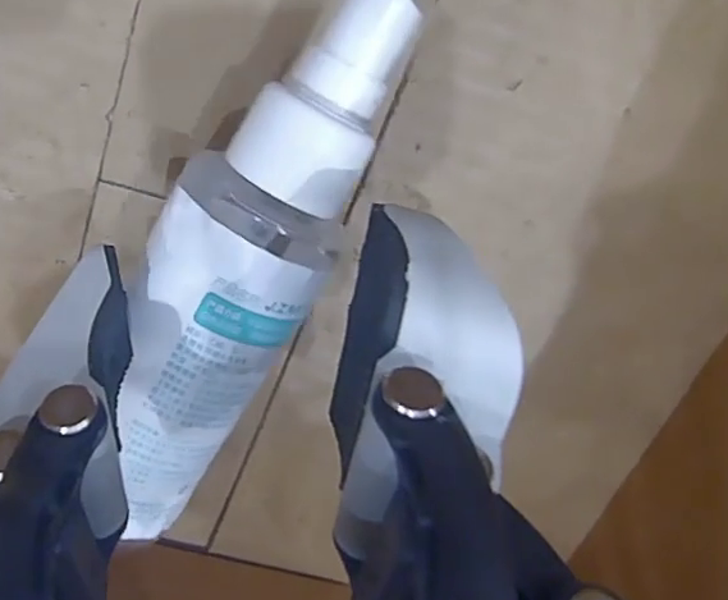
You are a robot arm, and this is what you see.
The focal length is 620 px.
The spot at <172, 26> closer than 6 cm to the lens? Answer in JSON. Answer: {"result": false}
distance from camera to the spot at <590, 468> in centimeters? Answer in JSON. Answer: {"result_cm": 20}
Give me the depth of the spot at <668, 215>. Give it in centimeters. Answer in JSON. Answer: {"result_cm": 17}
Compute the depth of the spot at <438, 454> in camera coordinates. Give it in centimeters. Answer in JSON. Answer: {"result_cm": 9}
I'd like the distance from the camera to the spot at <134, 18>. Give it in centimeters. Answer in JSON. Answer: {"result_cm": 12}
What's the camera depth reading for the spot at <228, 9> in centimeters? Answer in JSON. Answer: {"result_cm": 13}
